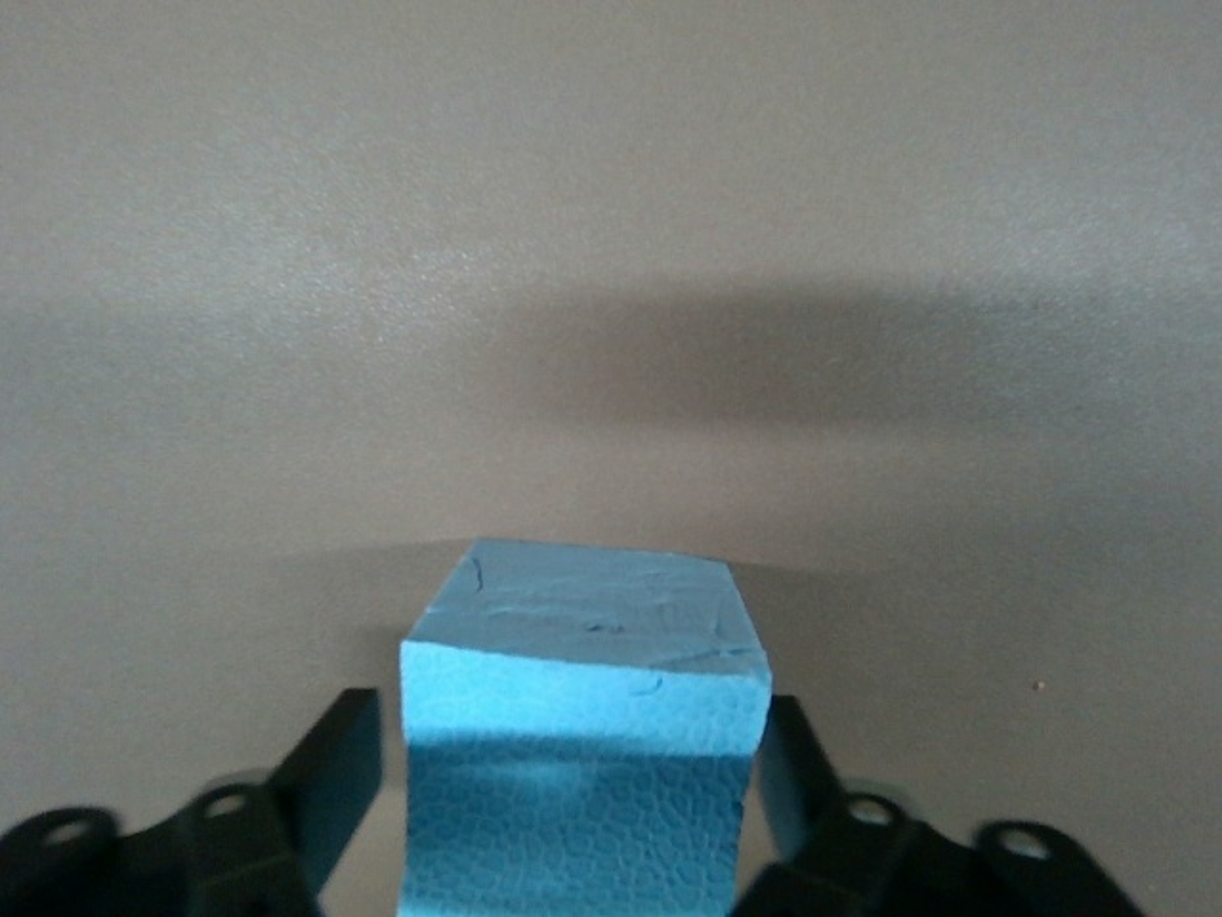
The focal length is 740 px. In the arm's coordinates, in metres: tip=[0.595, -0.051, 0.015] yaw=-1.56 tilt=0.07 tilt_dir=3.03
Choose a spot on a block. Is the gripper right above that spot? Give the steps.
Block: pixel (571, 747)
Where the gripper would land: (570, 746)
Gap right in the picture ≈ 0.004 m
Gap up in the picture ≈ 0.026 m
Picture right, in the arm's axes = (cos(yaw), sin(yaw)) = (cos(-1.56), sin(-1.56)) = (0.011, -1.000)
Picture up, in the arm's axes = (-sin(yaw), cos(yaw)) = (1.000, 0.011)
Move = gap right × picture right + gap up × picture up = 0.004 × (0.011, -1.000) + 0.026 × (1.000, 0.011) = (0.026, -0.004) m
New position = tip + move = (0.595, -0.051) + (0.026, -0.004) = (0.621, -0.055) m
Distance to move = √(0.026² + (-0.004)²) = 0.026 m
Lined up (within 0.02 m)? 0.026 ≥ 0.02, so no
